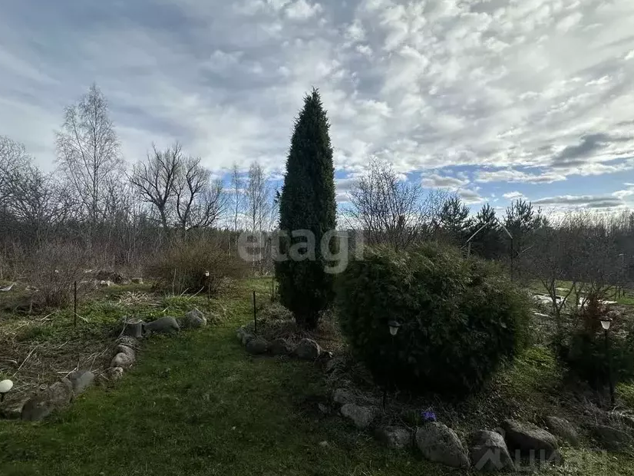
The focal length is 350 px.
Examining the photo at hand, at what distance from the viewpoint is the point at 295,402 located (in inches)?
140

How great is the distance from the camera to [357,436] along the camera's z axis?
303 centimetres

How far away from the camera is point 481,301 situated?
3.44 meters

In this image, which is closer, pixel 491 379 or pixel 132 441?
pixel 132 441

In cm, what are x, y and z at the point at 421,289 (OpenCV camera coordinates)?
(100, 50, 347)

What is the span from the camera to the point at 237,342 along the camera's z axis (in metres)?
5.34

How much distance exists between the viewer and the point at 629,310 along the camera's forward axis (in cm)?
577

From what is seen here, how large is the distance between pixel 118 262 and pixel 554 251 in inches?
530

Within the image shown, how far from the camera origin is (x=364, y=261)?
12.5 ft

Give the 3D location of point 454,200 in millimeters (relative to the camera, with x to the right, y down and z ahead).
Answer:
(5070, -1360, 13352)

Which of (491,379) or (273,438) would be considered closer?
(273,438)

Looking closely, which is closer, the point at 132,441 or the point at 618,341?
the point at 132,441

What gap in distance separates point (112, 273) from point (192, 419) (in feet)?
26.9

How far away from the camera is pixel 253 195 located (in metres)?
24.8

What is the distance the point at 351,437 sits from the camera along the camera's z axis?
301cm

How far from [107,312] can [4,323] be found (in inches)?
55.8

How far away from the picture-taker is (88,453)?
2.64m

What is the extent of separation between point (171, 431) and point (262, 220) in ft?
71.6

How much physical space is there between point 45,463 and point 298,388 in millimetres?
2252

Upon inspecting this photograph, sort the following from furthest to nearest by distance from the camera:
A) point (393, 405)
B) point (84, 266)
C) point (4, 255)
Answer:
point (4, 255), point (84, 266), point (393, 405)

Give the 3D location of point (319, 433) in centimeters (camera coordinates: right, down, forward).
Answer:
(2, 172, 307)

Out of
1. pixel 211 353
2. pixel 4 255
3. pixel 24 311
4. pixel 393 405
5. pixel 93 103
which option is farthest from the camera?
pixel 93 103

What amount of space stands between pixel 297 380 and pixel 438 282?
6.35 ft
